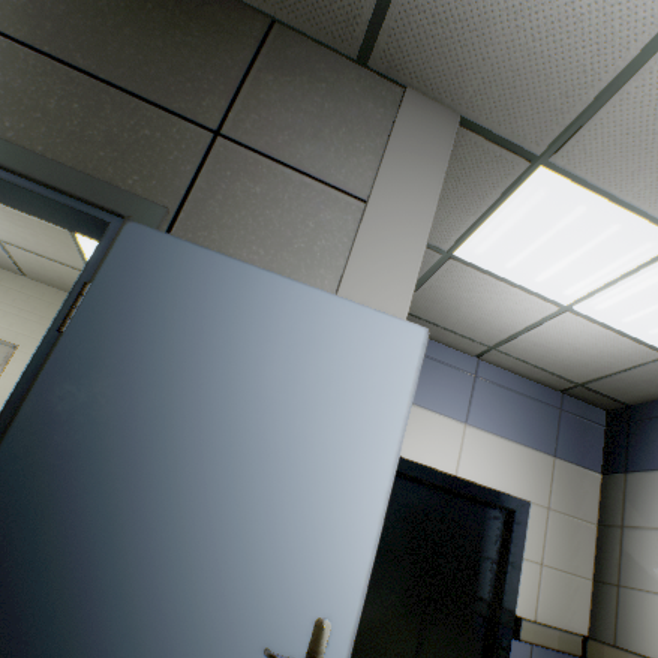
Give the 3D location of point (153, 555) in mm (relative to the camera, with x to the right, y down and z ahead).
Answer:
(-469, 616, 1308)

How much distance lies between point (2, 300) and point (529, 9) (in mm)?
6665

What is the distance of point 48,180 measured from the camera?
1.72 metres

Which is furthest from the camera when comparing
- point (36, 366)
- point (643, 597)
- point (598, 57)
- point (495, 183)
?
point (643, 597)

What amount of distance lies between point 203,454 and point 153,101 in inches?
54.9

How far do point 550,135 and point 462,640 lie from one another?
12.7 feet

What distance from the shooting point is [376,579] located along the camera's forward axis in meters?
3.81

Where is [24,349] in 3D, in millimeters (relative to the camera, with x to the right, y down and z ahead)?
(-3713, 283, 6228)

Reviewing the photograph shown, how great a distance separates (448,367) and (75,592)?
374 cm

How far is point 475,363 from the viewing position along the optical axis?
4.60m

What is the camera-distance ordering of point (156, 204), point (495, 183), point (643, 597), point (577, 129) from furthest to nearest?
point (643, 597) > point (495, 183) > point (577, 129) > point (156, 204)

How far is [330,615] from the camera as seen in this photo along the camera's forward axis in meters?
1.31

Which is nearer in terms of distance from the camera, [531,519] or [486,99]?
[486,99]

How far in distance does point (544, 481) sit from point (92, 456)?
4184 millimetres

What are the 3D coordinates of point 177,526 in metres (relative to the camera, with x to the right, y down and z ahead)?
(-0.41, 0.55, 1.34)

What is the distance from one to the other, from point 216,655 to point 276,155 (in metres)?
1.75

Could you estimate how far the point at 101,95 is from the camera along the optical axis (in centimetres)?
192

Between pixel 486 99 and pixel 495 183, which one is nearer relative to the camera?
pixel 486 99

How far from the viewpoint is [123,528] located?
132cm

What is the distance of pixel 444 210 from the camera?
9.69 ft

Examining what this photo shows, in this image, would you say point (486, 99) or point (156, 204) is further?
point (486, 99)

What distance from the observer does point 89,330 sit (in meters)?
1.51

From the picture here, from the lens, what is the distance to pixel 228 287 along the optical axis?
1632 mm
